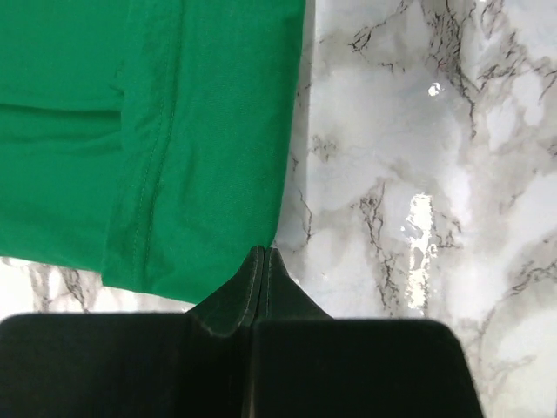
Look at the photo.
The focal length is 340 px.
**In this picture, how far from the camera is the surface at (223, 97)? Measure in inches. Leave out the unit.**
7.3

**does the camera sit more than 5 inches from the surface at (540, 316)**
yes

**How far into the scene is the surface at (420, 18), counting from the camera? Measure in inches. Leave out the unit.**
7.1

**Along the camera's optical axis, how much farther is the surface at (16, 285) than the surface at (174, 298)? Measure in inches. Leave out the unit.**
1.7

